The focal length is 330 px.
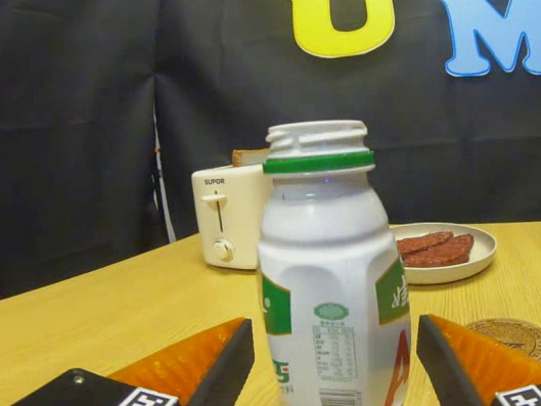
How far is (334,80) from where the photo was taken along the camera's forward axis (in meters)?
0.72

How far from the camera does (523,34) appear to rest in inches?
19.86

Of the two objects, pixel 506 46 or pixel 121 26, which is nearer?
pixel 506 46

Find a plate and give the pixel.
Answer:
(482, 254)

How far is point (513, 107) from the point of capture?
55.3 centimetres

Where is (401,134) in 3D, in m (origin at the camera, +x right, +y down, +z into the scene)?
(0.281, -0.172, 0.675)

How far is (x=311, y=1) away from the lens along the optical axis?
0.71 meters

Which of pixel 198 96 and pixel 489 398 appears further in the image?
pixel 198 96

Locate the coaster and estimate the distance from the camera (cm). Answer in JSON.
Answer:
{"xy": [514, 340], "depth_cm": 17.9}

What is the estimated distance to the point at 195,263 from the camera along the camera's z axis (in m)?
0.51

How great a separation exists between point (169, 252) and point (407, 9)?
789mm

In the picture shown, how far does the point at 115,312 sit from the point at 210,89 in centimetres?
67.1

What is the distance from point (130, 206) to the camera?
841 millimetres

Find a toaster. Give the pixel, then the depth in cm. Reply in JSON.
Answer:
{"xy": [223, 213], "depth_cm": 43.4}

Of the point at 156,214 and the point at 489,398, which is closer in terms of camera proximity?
the point at 489,398

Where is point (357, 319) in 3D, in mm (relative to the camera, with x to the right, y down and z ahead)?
(27, 44, 101)

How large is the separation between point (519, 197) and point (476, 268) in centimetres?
43.0

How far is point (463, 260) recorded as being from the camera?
33.4cm

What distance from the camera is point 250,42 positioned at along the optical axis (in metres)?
0.79

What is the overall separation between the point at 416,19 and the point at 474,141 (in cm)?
35.8
